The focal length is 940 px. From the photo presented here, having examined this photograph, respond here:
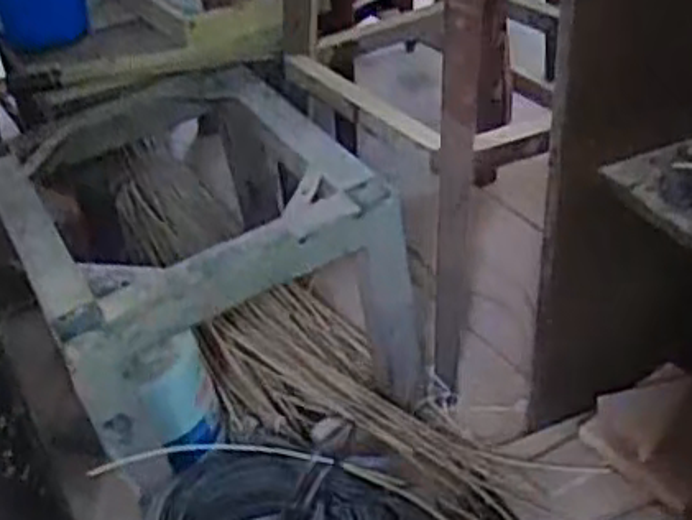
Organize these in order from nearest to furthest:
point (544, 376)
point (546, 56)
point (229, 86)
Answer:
point (544, 376), point (229, 86), point (546, 56)

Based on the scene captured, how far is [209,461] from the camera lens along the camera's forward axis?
3.404 ft

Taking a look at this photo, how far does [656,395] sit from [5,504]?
73.9 cm

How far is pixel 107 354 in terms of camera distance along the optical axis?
95.1 centimetres

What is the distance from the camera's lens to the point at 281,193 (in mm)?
1448

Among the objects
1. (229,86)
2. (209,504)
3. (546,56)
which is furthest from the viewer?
(546,56)

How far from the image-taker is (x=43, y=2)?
4.999 feet

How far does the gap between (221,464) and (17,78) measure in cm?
64.3

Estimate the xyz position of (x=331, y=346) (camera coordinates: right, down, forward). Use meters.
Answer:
(-0.020, 0.118, 1.291)

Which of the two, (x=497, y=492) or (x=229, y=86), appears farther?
(x=229, y=86)

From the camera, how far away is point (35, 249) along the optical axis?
105.6cm

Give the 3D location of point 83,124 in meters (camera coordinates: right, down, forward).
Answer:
(-0.373, -0.193, 1.346)

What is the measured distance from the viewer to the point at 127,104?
1310mm

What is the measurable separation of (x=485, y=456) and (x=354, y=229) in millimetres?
306

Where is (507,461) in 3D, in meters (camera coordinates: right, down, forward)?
(0.185, 0.231, 1.079)

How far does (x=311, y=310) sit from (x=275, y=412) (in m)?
0.218

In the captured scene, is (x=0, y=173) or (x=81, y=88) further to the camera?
(x=81, y=88)

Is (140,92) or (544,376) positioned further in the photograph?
(140,92)

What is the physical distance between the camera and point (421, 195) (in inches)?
50.94

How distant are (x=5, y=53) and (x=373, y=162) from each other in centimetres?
64.7

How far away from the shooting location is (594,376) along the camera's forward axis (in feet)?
3.761

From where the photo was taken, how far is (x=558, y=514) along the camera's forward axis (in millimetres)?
1008

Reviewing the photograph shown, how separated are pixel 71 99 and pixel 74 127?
5.3 centimetres
